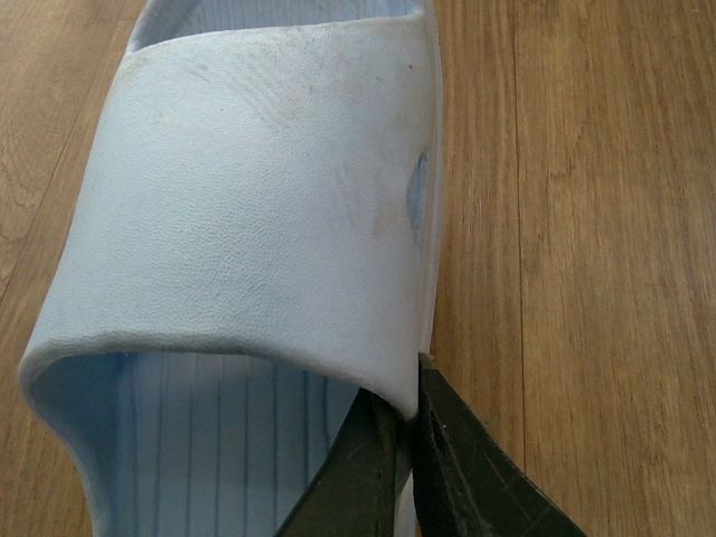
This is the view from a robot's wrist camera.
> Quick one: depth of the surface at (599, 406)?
~14.8 centimeters
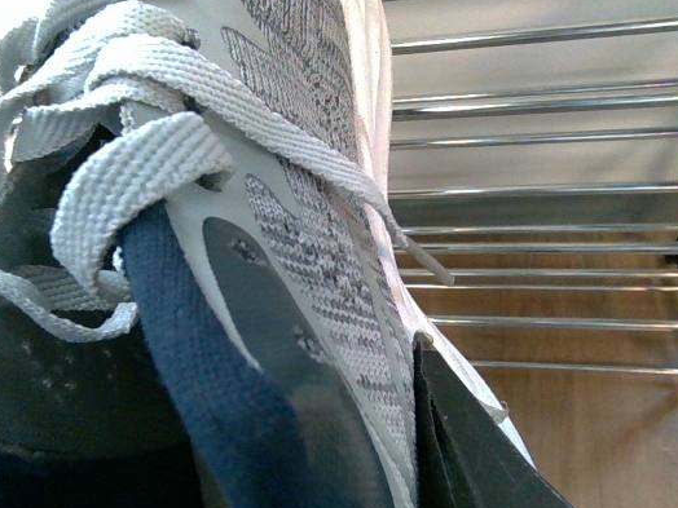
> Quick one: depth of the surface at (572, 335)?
~66.3 centimeters
